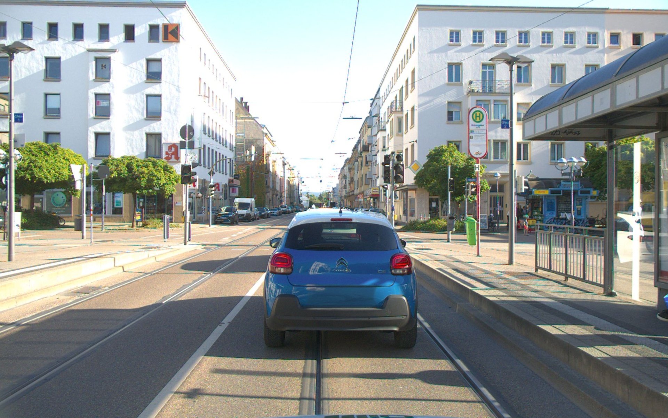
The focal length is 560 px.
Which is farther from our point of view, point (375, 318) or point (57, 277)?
point (57, 277)

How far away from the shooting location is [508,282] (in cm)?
922

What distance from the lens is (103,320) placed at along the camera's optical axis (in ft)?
25.1

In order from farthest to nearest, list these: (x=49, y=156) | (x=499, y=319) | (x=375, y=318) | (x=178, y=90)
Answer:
1. (x=178, y=90)
2. (x=49, y=156)
3. (x=499, y=319)
4. (x=375, y=318)

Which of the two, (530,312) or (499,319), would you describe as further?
(499,319)

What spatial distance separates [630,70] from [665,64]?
0.60 m

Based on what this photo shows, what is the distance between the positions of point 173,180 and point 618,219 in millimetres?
35504

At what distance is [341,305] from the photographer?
18.7 feet

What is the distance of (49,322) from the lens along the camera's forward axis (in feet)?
25.1

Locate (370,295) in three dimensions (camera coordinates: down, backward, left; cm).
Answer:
(88, -576, -31)

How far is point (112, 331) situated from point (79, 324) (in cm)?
75

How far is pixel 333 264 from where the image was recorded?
5818 millimetres

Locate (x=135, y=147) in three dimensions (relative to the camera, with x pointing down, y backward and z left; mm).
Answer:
(-4695, -47657, 17293)

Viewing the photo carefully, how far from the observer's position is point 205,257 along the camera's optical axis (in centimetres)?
1722

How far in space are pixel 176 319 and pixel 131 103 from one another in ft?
144

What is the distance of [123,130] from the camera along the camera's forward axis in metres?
47.6

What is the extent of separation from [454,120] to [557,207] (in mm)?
13319

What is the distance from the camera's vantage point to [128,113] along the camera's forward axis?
156 feet

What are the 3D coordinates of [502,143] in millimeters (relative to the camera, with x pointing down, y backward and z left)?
(-5093, -48275, -14037)

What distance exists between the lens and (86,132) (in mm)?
47533

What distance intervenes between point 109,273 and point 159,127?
124 ft

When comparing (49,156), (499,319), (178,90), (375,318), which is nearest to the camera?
(375,318)

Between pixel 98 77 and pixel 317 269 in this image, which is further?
pixel 98 77
